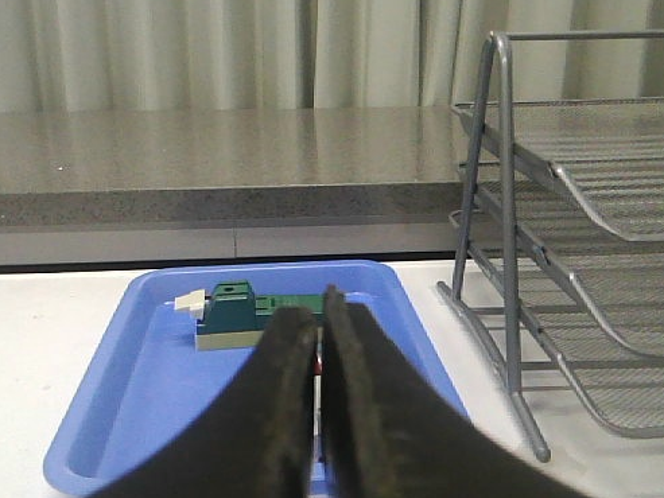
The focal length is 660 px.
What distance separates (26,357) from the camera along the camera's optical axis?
1.915 ft

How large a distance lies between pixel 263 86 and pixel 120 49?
0.916ft

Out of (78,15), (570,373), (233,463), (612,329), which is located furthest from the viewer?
(78,15)

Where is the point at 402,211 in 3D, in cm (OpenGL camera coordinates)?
(8.1, 4.3, -76.2)

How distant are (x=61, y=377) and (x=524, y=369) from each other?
14.66 inches

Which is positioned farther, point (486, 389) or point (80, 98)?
point (80, 98)

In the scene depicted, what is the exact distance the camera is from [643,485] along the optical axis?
432 millimetres

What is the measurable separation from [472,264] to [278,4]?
2.337ft

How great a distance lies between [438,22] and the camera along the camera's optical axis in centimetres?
122.0

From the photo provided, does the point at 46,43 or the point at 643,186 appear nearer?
the point at 643,186

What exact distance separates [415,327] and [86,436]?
0.265m

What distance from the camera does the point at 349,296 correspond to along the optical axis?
2.248ft

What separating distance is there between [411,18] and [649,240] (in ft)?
3.063

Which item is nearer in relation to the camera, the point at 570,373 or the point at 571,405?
the point at 570,373

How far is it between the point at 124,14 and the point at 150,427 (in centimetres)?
94.7

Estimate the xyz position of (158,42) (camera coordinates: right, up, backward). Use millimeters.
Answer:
(-323, 384, -1199)

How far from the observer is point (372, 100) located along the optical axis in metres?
1.272

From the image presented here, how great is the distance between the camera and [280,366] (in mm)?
98

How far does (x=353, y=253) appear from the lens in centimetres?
78.6

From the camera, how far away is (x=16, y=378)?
21.71 inches

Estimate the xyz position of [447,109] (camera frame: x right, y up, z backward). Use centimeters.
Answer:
(21.8, 26.2, -122.8)

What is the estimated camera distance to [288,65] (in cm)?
123.2

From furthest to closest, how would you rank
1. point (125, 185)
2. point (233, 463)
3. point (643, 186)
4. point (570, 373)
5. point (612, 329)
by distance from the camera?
point (125, 185) → point (643, 186) → point (570, 373) → point (612, 329) → point (233, 463)
